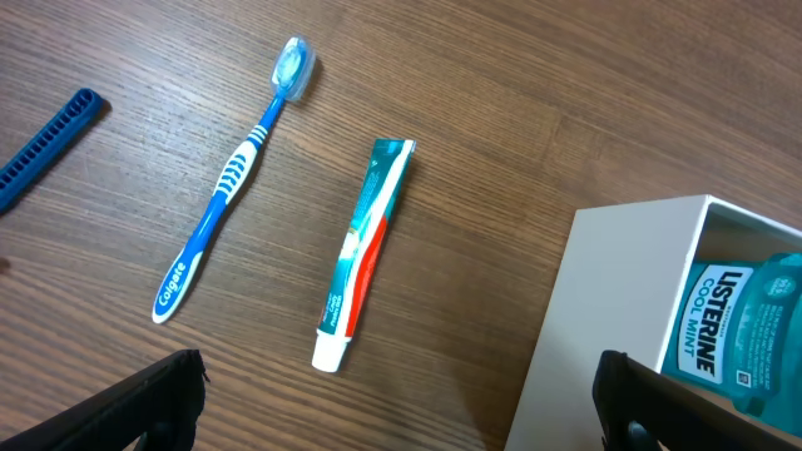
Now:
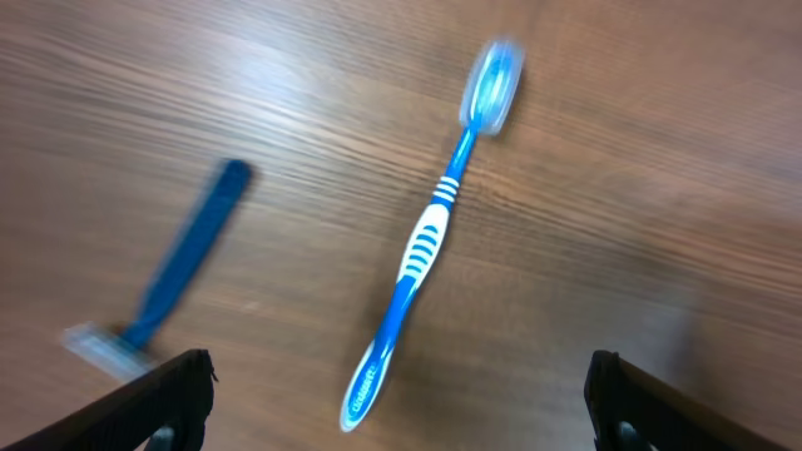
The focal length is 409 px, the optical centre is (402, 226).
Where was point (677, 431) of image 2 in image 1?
on the gripper
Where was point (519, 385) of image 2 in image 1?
[305, 293]
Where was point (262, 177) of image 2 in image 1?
[113, 110]
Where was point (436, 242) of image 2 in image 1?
[244, 168]
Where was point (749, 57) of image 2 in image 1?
[464, 80]
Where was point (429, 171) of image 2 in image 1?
[247, 122]
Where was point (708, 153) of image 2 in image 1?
[441, 135]
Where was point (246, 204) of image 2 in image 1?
[95, 129]
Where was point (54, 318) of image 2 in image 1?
out of view
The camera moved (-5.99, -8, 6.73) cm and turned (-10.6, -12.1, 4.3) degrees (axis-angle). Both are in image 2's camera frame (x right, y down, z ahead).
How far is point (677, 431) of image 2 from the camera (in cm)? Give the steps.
In image 1: it moves with the camera, so can't triangulate
Depth ≈ 6.5 cm
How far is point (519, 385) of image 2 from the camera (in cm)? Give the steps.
In image 1: (305, 293)
Lens distortion: small
With the camera's turn undone = (305, 293) rotated by (10.6, 12.1, -4.3) degrees = (396, 219)
Shift in y = 219 − 385 = -166 px
Pixels from centre = 219 − 226 = -7 px
Depth = (focal length × move down − pixels from centre × move ahead) / shift = (409 × (-8) − (-7) × 6.73) / (-166) = (-3272 − (-47.11)) / (-166) = -3224.89 / (-166) = 19.4 cm
